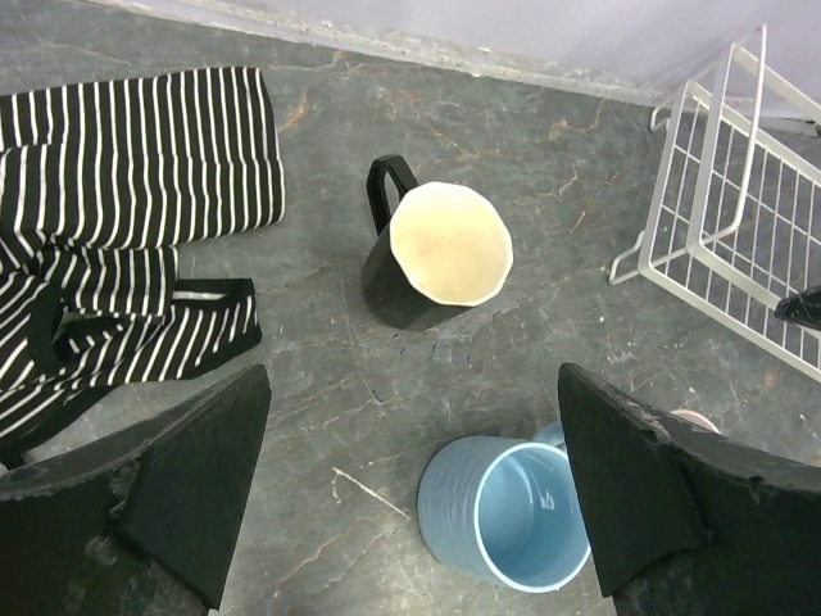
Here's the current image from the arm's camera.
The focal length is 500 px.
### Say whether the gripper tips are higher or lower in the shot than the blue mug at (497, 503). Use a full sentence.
The gripper tips are higher in the shot.

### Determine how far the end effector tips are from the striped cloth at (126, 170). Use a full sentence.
From the end effector fingertips to the striped cloth at (126, 170) it is 11.3 in.

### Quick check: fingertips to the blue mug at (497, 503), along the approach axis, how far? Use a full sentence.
Looking down the gripper's axis, the fingertips are behind the blue mug at (497, 503) by 1.8 in.

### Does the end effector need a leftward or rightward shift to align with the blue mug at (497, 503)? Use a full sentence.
To line up with the blue mug at (497, 503), the gripper must shift right.

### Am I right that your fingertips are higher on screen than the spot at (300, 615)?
Yes.

